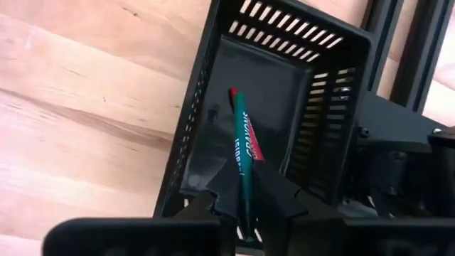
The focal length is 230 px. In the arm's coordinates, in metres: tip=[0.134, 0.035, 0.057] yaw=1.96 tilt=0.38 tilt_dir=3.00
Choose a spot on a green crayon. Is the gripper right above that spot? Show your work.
Green crayon: pixel (243, 153)
Where the gripper would land: (220, 150)
Gap right in the picture ≈ -0.004 m
Gap up in the picture ≈ 0.007 m
Picture right, in the arm's axes = (cos(yaw), sin(yaw)) = (cos(1.96), sin(1.96)) = (-0.379, 0.925)
Picture up, in the arm's axes = (-sin(yaw), cos(yaw)) = (-0.925, -0.379)
Move = gap right · picture right + gap up · picture up = -0.004 · (-0.379, 0.925) + 0.007 · (-0.925, -0.379) = (-0.005, -0.006) m
New position = tip + move = (0.134, 0.035) + (-0.005, -0.006) = (0.129, 0.029) m
Length of the move = √((-0.005)² + (-0.006)²) = 0.008 m
Lined up (within 0.02 m)? 0.008 < 0.02, so yes
